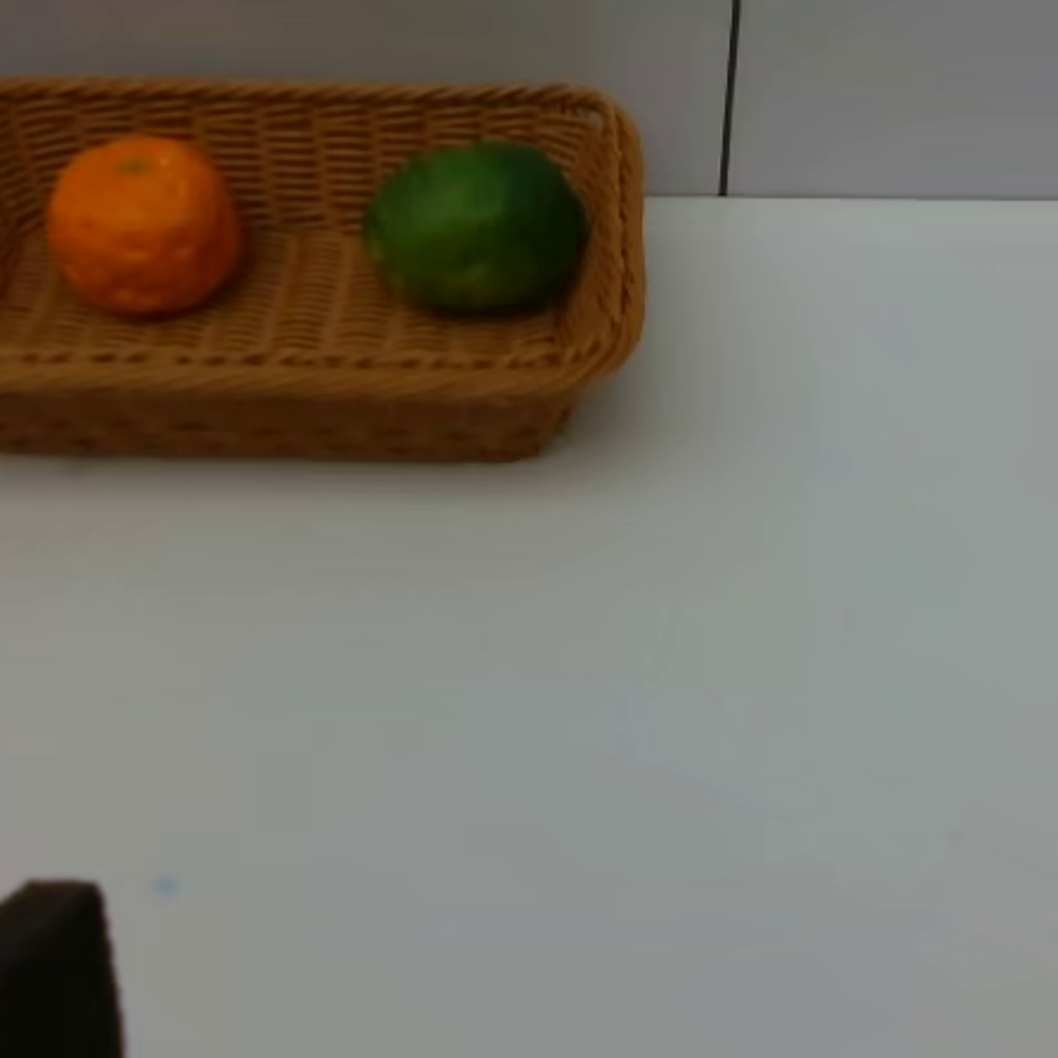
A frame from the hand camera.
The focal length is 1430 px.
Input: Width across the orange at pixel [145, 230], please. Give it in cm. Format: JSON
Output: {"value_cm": 7.1}
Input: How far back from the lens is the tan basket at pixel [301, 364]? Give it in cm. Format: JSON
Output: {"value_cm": 48.7}
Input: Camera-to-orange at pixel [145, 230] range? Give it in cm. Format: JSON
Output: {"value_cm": 55.6}
